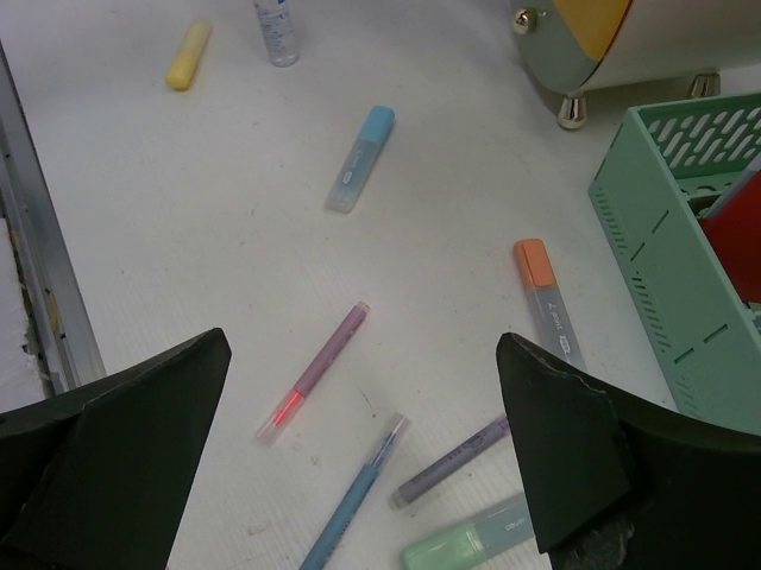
Looking from the camera, on which side of the pink pen at (315,372) would you find the green highlighter at (470,540), left or right? Right.
To slide the purple pen at (458,458) away from the pink pen at (315,372), which way do I push it, left or right, from the camera's view? Right.
To swap the blue pen at (354,492) and the green highlighter at (470,540), which way should someone at the camera slide the green highlighter at (470,540), left or right? Left.
